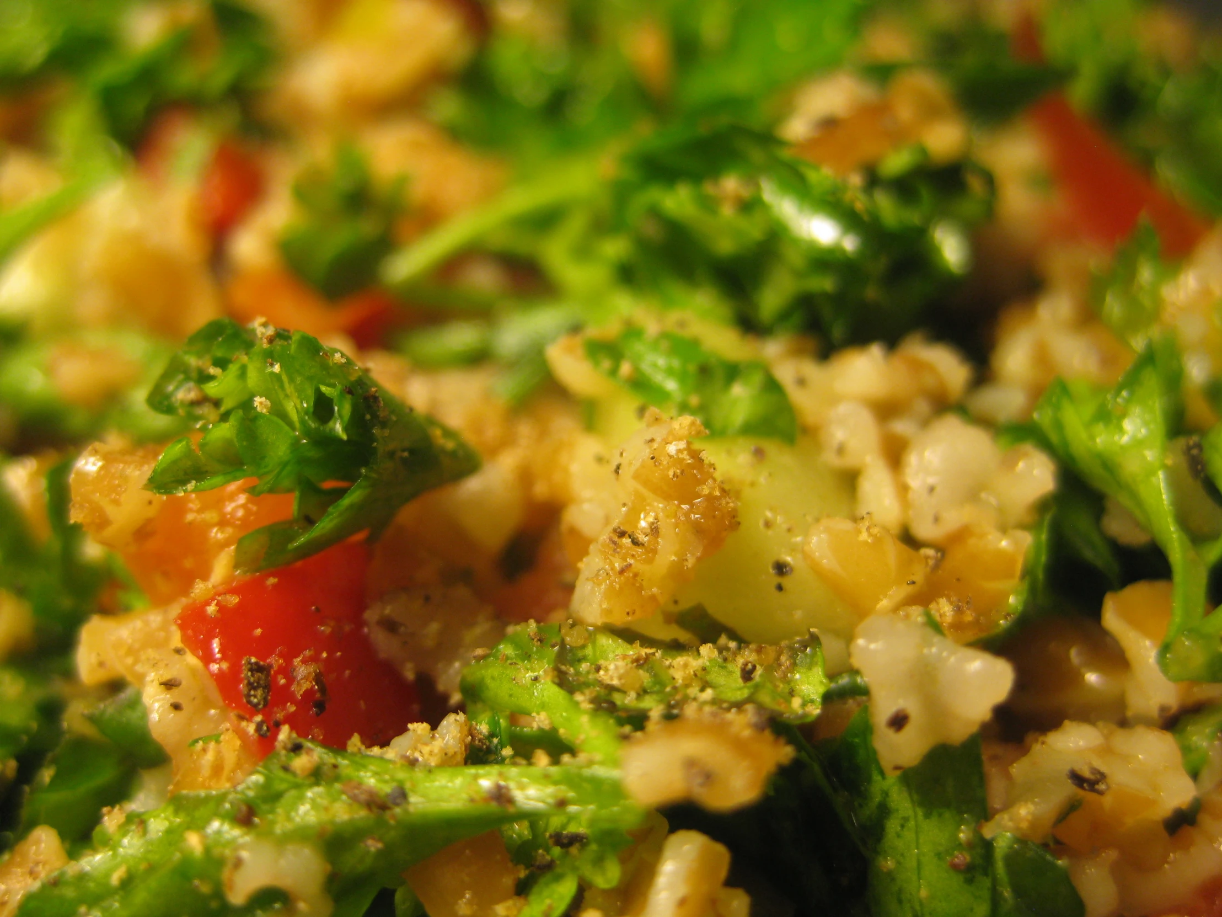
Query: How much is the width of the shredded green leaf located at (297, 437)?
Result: 0.3 in
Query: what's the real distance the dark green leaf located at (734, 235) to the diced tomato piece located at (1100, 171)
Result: 1.1 in
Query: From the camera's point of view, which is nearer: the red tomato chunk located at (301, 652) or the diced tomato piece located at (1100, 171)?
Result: The red tomato chunk
